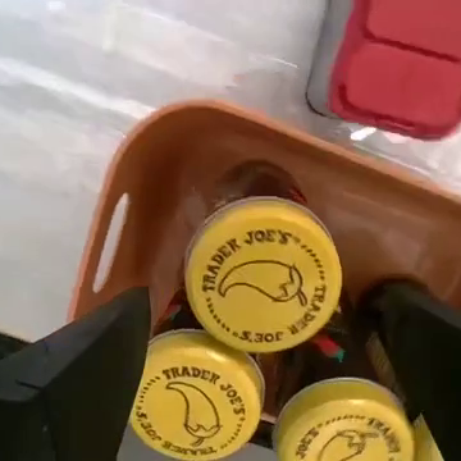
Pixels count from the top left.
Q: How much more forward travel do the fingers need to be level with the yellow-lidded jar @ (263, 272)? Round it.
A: Approx. 2 cm.
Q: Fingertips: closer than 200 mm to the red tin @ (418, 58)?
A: yes
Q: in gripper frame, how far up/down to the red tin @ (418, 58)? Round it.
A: Up by 6 cm.
